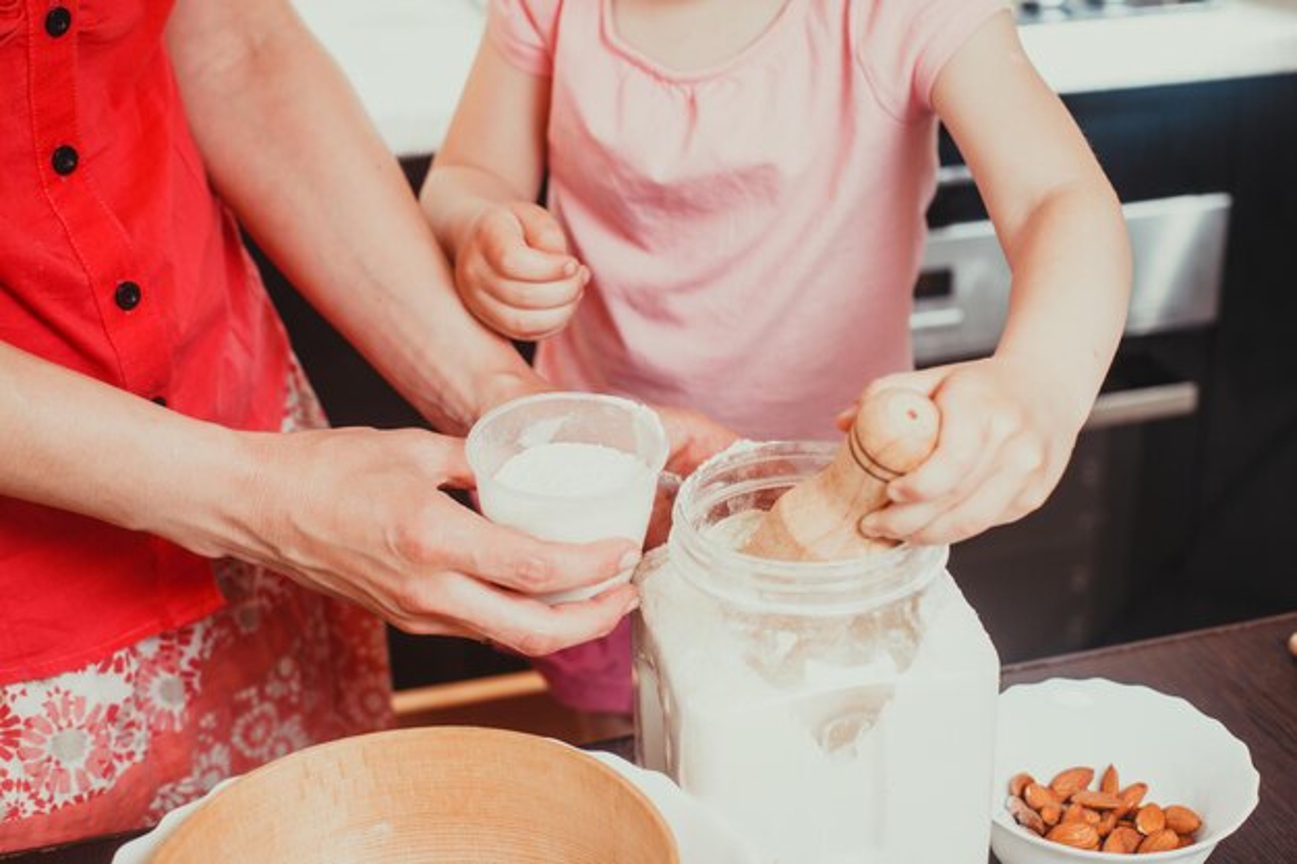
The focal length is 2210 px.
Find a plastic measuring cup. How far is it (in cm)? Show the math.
Location: (560, 504)
Edge pixels: (469, 438), (651, 498)
Size in the image = √((651 − 469)² + (498 − 438)²) = 192 px
Actual size ≈ 7.8 cm
Depth = focal length × actual size ÷ size in the image = 2210 × 7.8 ÷ 192 = 89.8 cm
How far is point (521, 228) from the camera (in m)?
1.041
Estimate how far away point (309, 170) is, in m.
1.111
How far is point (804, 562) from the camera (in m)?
0.817
